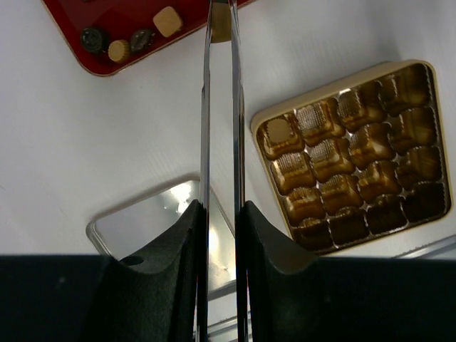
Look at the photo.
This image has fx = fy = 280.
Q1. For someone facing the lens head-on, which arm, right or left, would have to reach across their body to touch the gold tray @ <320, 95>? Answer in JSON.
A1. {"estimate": "right"}

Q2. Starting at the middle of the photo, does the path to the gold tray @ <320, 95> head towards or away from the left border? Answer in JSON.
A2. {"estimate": "away from"}

